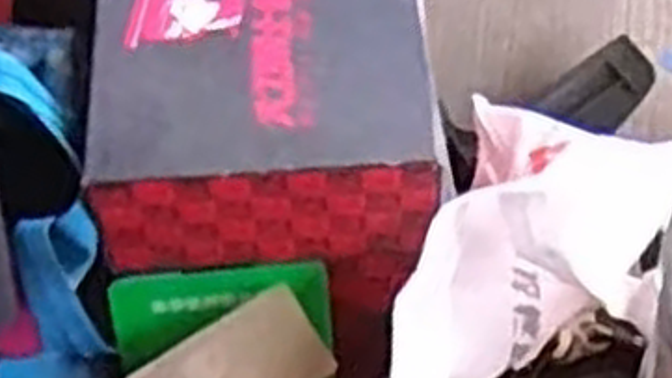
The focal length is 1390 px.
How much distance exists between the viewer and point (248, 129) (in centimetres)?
64.9

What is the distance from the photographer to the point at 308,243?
0.681 meters

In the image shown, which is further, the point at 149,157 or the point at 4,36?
the point at 4,36

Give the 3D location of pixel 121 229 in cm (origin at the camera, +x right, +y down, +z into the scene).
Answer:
(-10.2, 2.0, 66.5)

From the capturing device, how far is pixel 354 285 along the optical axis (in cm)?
72.2

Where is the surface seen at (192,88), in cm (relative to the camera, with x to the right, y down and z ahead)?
(-6.9, -4.8, 66.8)

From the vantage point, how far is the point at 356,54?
668 millimetres

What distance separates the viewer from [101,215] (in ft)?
2.144

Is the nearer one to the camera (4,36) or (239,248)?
(239,248)

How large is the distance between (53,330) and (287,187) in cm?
14.7

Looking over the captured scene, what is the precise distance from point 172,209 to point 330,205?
75 millimetres

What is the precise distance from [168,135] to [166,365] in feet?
0.379

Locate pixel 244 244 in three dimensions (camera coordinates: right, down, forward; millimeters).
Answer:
(-45, 27, 683)

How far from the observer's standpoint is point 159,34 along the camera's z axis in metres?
0.683

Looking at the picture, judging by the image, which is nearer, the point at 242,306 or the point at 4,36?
the point at 242,306

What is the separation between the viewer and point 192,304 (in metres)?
0.715

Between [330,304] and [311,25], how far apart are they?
0.480 ft

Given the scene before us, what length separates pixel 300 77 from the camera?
66.6 cm

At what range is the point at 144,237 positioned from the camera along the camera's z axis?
2.202 ft

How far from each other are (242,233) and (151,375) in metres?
0.082
